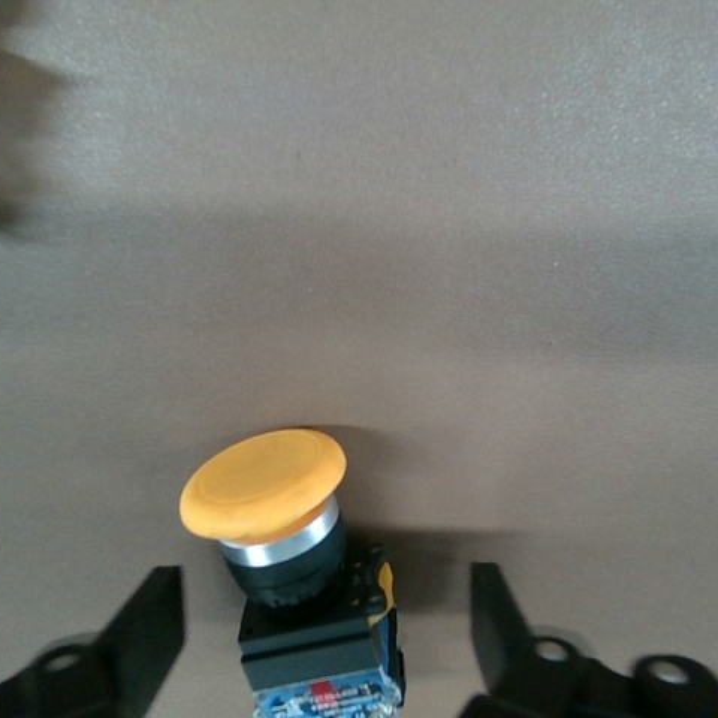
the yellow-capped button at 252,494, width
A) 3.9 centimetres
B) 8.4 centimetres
A

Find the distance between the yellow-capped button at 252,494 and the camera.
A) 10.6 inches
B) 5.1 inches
B

